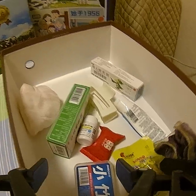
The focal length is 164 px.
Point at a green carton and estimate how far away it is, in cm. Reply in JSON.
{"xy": [69, 121], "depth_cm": 24.1}
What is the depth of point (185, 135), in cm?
13.7
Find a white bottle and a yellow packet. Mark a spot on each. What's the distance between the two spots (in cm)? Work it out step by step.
White bottle: at (88, 131), depth ≈ 26.3 cm
Yellow packet: at (137, 155), depth ≈ 25.5 cm
Difference in the image plane ≈ 9.0 cm
Depth difference = 26.3 - 25.5 = 0.8 cm
Distance = sqrt(difference in the image plane^2 + depth difference^2) = sqrt(9.0^2 + 0.8^2) = 9.0 cm
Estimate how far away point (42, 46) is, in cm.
29.3
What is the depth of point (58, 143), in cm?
22.3
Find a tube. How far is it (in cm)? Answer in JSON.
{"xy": [139, 119], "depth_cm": 28.4}
